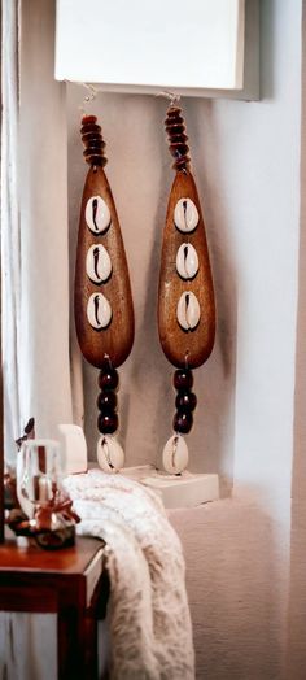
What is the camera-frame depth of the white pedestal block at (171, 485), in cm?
210.4
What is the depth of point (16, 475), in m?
1.658
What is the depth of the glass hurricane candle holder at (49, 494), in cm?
158.4
